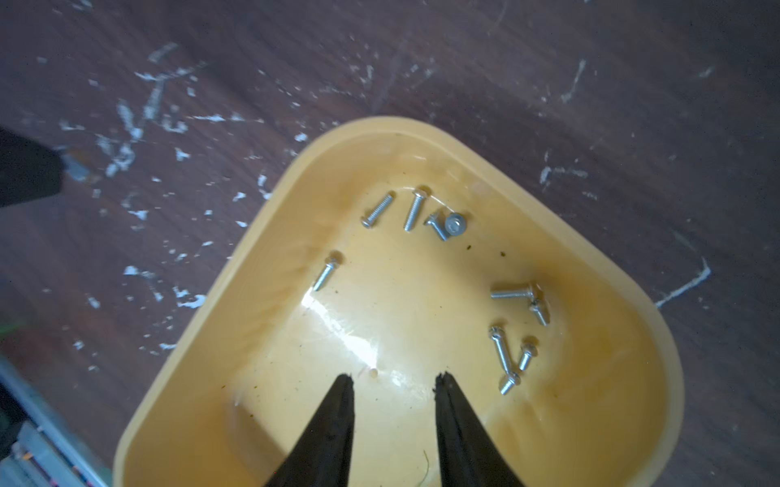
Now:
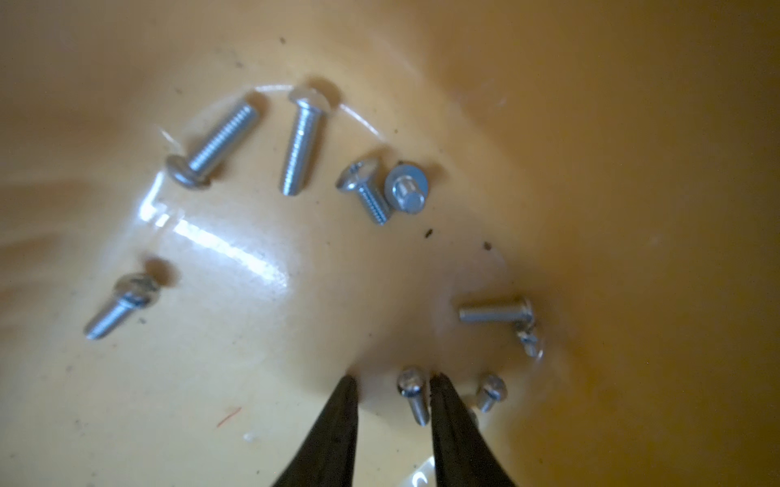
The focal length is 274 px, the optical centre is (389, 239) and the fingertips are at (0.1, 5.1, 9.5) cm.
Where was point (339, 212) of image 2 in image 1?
[425, 236]
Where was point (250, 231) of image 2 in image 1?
[390, 250]
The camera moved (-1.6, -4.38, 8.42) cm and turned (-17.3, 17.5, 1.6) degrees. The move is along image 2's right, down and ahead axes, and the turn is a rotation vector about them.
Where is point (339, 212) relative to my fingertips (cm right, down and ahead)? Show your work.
Same point in image 1: (425, 236)
Lens distortion: small
Corrected for the turn = (425, 236) rotated by (17.3, -17.5, -1.6) degrees = (338, 149)
Parallax in y = 149 - 212 = -63 px
Pixels from centre = 149 - 239 = -90 px
Depth = (focal length * move down - pixels from centre * move ahead) / parallax = (274 * (-4.38) - (-90) * 8.42) / (-63) = (-1200.12 - (-757.8)) / (-63) = -442.32 / (-63) = 7.0 cm
Right of the camera = (x - centre x) * depth / focal length = (339 - 389) * 7.0 / 274 = -1.3 cm
Down from the camera = (y - centre y) * depth / focal length = (212 - 239) * 7.0 / 274 = -0.7 cm
From the fingertips = (right, down, depth) - fingertips = (-1.3, -0.7, 7.0) - (0.1, 5.1, 9.5) = (-1.4, -5.8, -2.5) cm
Is that point where the fingertips would close? no
